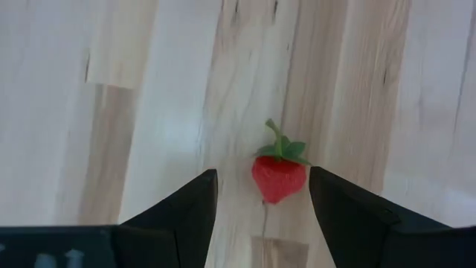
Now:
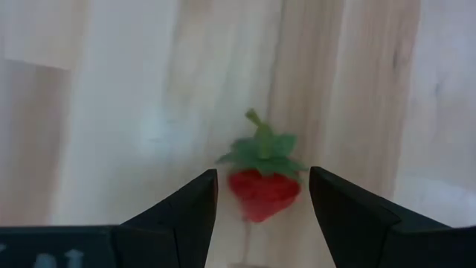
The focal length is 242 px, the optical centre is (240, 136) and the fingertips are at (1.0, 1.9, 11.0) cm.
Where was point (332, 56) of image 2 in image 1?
[333, 76]
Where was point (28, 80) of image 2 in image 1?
[106, 98]
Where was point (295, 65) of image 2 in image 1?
[304, 84]
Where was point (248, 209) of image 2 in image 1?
[266, 193]
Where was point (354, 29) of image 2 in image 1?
[351, 55]
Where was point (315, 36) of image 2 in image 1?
[320, 61]
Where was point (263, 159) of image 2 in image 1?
[278, 156]
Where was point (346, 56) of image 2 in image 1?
[344, 76]
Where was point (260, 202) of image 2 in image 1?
[275, 187]
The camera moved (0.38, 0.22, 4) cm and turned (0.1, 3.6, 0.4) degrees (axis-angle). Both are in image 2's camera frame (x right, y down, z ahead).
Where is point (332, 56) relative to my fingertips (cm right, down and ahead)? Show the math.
Same point in image 1: (333, 76)
Lens distortion: small
Without the rotation = (333, 76) rotated by (-0.1, -3.6, -0.4) degrees = (315, 77)
Disparity in y = 77 - 56 = 21 px
Pixels from centre = 77 - 136 = -59 px
Depth = (focal length × move down - pixels from centre × move ahead) / disparity = (242 × 0.22 - (-59) × 4) / 21 = (53.24 - (-236)) / 21 = 289.24 / 21 = 13.8 cm
Right of the camera = (x - centre x) × depth / focal length = (332 - 240) × 13.8 / 242 = 5.2 cm
Down from the camera = (y - centre y) × depth / focal length = (56 - 136) × 13.8 / 242 = -4.6 cm
Offset = (right, down, depth) - fingertips = (5.2, -4.6, 13.8) - (1.0, 1.9, 11.0) = (4.2, -6.5, 2.8) cm
If I closed now, would that point be between the fingertips? no
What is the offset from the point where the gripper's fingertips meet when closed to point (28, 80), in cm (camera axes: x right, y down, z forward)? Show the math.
Same point in image 1: (106, 98)
Lens distortion: small
Without the rotation = (106, 98) rotated by (-0.1, -3.6, -0.4) degrees = (85, 98)
Disparity in x = 85 - 28 = 57 px
Pixels from centre = 85 - 240 = -155 px
Depth = (focal length × move right - pixels from centre × move ahead) / disparity = (242 × 0.38 - (-155) × 4) / 57 = (91.96 - (-620)) / 57 = 711.96 / 57 = 12.5 cm
Right of the camera ≈ -11.1 cm
Down from the camera ≈ -3.0 cm
Offset = (right, down, depth) - fingertips = (-11.1, -3.0, 12.5) - (1.0, 1.9, 11.0) = (-12.1, -4.9, 1.5) cm
If I closed now, would that point be between the fingertips? no
